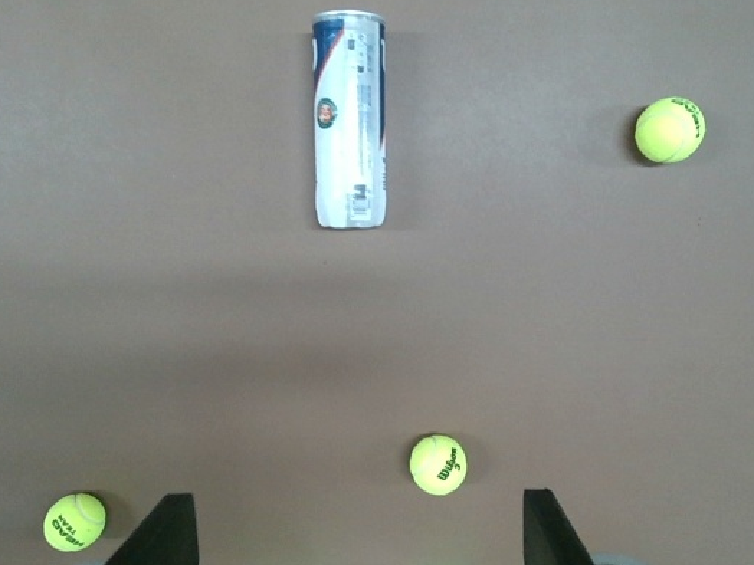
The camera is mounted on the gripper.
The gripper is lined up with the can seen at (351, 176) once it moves 3 centimetres left and 13 centimetres up.
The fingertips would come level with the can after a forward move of 42 centimetres.
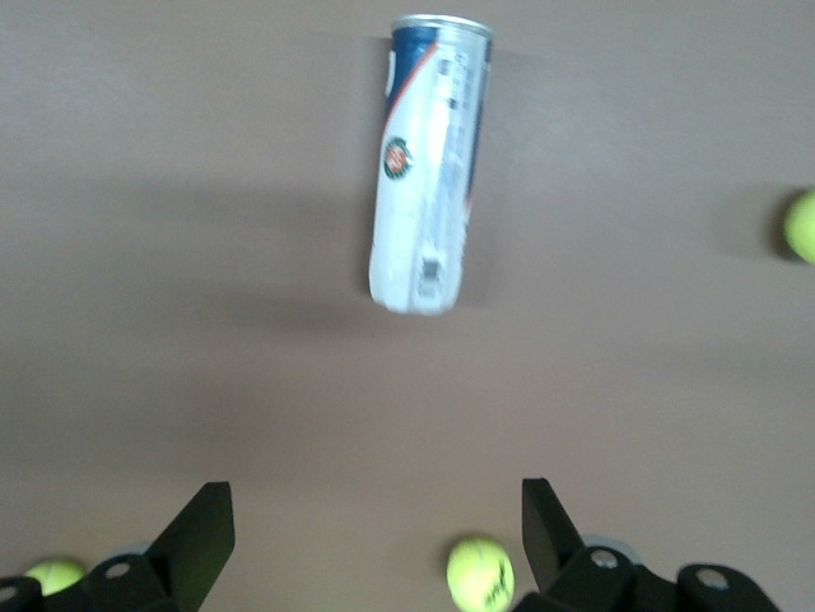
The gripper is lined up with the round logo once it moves 0 centimetres right and 14 centimetres up.
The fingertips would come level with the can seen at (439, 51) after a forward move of 19 centimetres.
